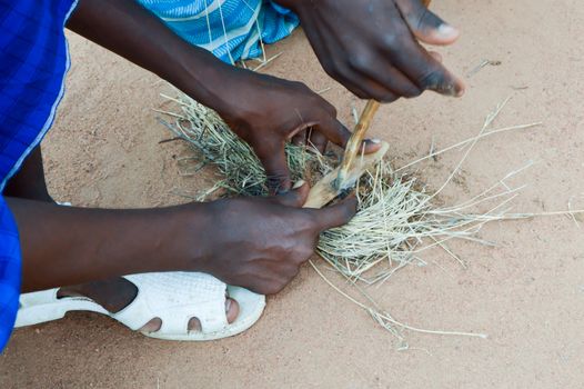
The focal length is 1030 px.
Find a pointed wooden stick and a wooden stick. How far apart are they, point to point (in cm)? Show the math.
Pointed wooden stick: at (353, 175), depth: about 110.6 cm
Wooden stick: at (355, 146), depth: about 107.3 cm
Gap in the image plane: about 2.9 cm
Depth gap = 110.6 - 107.3 = 3.3 cm
Total distance = sqrt(gap in the image plane^2 + depth gap^2) = sqrt(2.9^2 + 3.3^2) = 4.4 cm
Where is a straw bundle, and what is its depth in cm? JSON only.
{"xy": [378, 195], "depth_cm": 111.5}
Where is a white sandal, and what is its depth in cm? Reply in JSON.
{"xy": [161, 306], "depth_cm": 105.4}
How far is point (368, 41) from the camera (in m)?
0.906
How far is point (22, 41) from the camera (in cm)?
92.2
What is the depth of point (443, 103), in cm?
121.2
